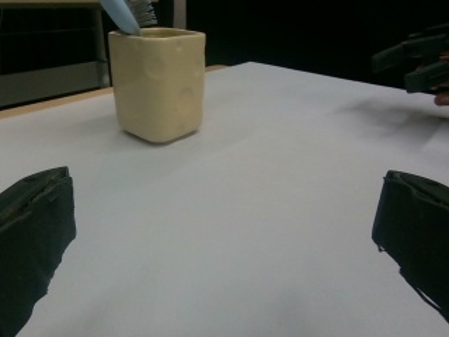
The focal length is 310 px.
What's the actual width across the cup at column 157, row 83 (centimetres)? 9.9 cm
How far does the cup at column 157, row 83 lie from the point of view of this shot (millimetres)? Approximately 304 mm.
